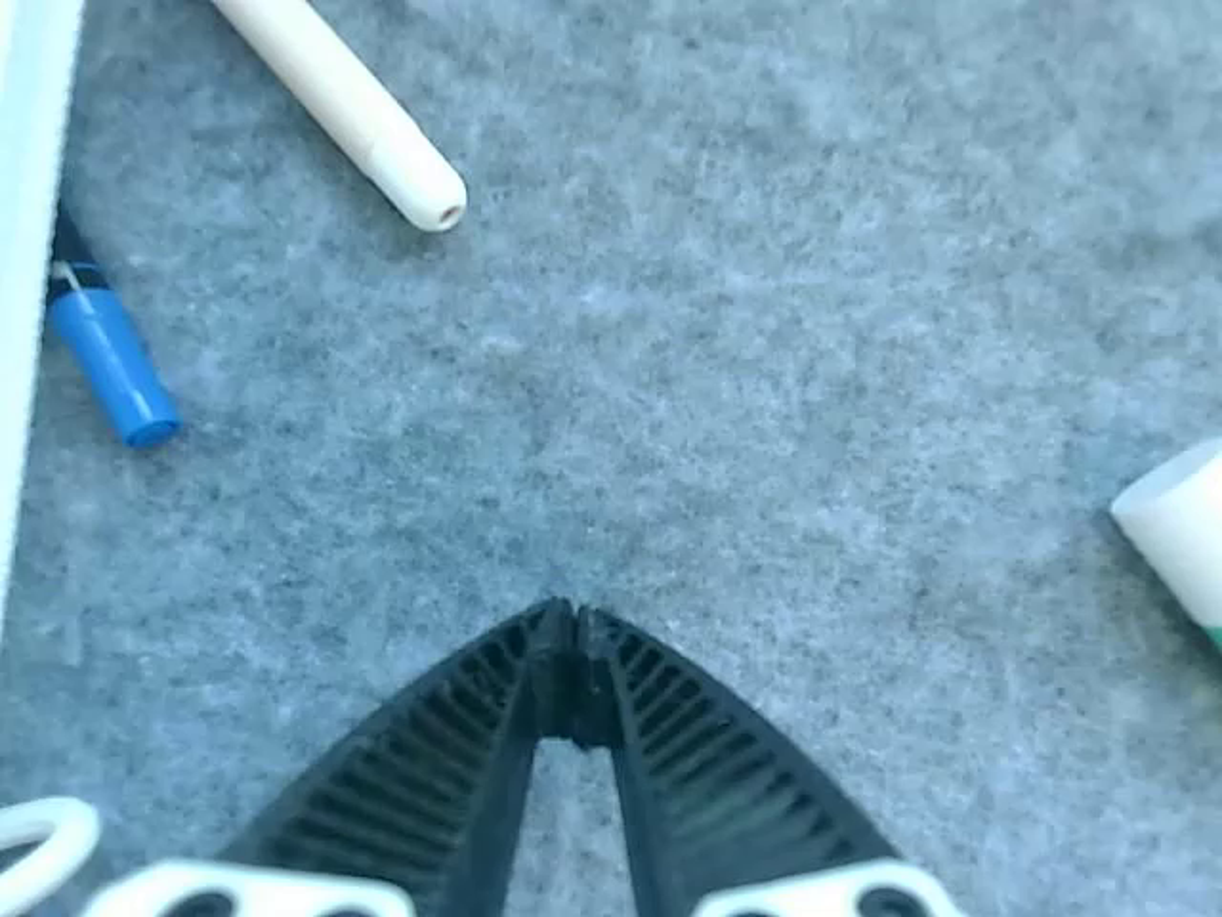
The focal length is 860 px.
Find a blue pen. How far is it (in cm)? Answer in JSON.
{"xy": [107, 346], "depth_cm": 13.3}
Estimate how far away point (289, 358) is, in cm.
14.2
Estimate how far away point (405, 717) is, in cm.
9.9
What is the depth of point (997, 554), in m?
0.139
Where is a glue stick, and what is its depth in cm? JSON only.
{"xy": [1180, 528], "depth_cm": 12.7}
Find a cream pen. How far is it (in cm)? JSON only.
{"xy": [346, 106], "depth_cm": 14.0}
